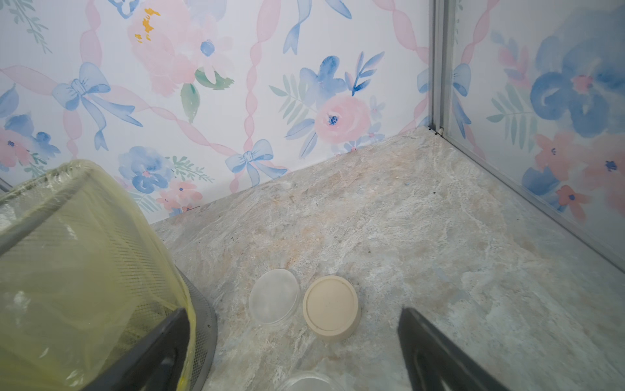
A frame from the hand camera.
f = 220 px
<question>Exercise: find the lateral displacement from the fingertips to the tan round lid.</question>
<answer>right 0.043 meters</answer>
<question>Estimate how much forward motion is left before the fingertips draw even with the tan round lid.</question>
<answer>~0.156 meters</answer>
